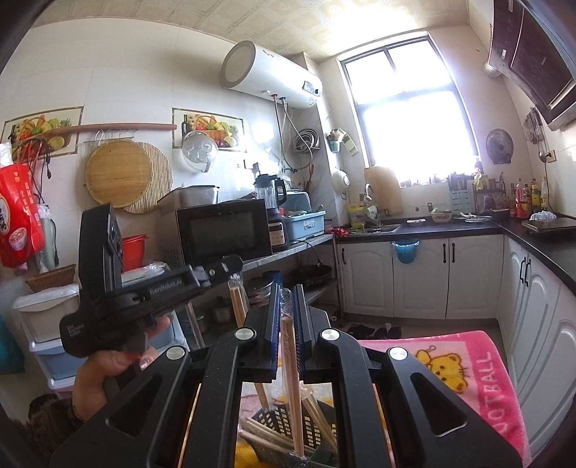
the surface at (114, 154) depth = 0.81 m
further back: the surface at (437, 225) or the surface at (326, 164) = The surface at (326, 164)
the surface at (381, 176) distance from viewpoint = 1.83 m
the surface at (299, 328) depth estimate = 0.08 m
the surface at (142, 313) depth from viewpoint = 0.12 m
distance from camera to the surface at (224, 72) = 1.29 m
